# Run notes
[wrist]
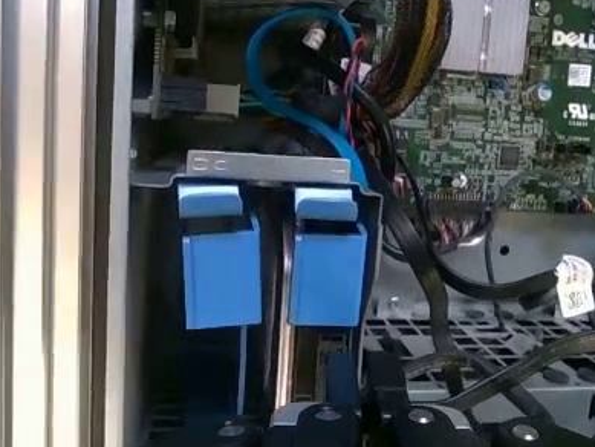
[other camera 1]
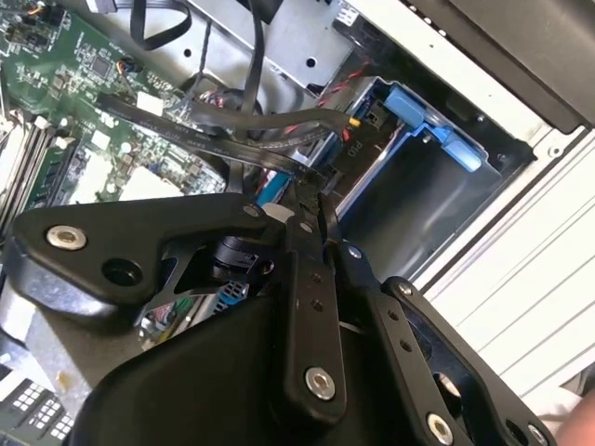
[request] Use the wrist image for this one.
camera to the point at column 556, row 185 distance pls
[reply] 32.2 cm
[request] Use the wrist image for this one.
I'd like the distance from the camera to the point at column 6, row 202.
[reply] 30.9 cm
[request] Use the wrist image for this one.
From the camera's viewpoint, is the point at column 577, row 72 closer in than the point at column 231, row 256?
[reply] no
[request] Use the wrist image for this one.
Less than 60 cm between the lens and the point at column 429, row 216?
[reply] yes
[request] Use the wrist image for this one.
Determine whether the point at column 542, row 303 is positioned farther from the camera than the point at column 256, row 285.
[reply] yes
